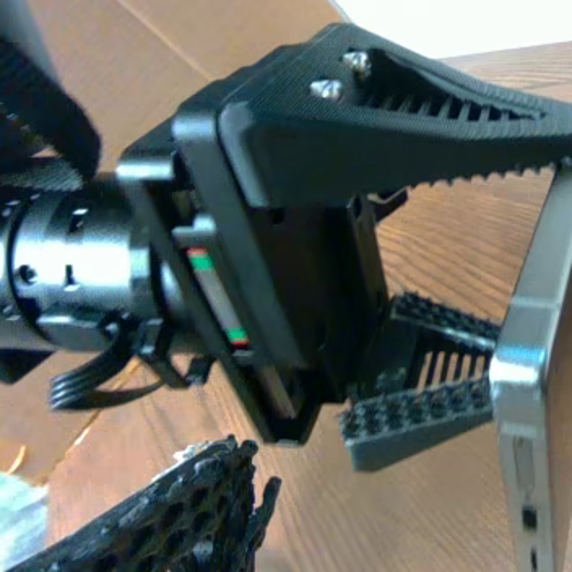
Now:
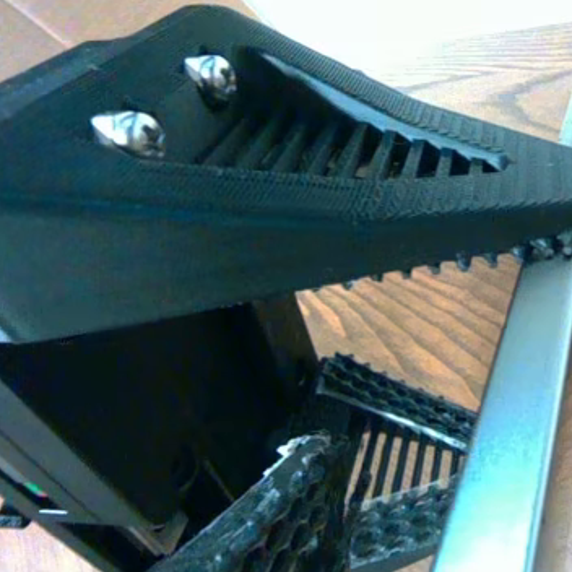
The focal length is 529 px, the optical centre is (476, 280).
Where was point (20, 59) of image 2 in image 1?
[138, 66]
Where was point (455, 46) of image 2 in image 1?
[539, 53]
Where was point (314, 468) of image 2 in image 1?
on the gripper
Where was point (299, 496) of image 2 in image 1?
on the gripper
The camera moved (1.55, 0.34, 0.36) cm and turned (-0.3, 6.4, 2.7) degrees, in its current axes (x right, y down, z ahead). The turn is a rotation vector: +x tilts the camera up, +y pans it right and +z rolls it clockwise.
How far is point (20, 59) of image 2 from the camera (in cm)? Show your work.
In image 1: (138, 66)
Lens distortion: small
With the camera's turn undone = (138, 66) rotated by (0.3, -6.4, -2.7) degrees = (36, 63)
Shift in x = 36 - 20 = 16 px
Pixels from centre = 36 - 476 = -440 px
Depth = (focal length * move right - pixels from centre * move ahead) / shift = (529 * 1.55 - (-440) * 0.36) / 16 = (819.95 - (-158.4)) / 16 = 978.35 / 16 = 61.1 cm
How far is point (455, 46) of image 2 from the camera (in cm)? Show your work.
In image 1: (539, 53)
Lens distortion: small
With the camera's turn undone = (539, 53) rotated by (0.3, -6.4, -2.7) degrees = (469, 50)
Shift in x = 469 - 455 = 14 px
Pixels from centre = 469 - 476 = -7 px
Depth = (focal length * move right - pixels from centre * move ahead) / shift = (529 * 1.55 - (-7) * 0.36) / 14 = (819.95 - (-2.52)) / 14 = 822.47 / 14 = 58.7 cm
